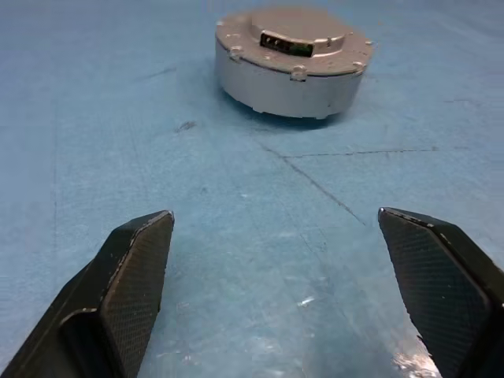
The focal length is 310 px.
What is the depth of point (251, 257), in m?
0.118
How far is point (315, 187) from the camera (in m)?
0.147
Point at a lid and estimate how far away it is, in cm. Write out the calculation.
Position in the image: (297, 30)
Edges: (217, 31), (371, 48)
Size in pixels = sqrt((371 - 217)**2 + (48 - 31)**2) = 155 px
True size ~ 8.5 cm
Depth = focal length * true size / size in pixels = 310 * 8.5 / 155 = 17.0 cm
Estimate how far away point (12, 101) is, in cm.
17.4
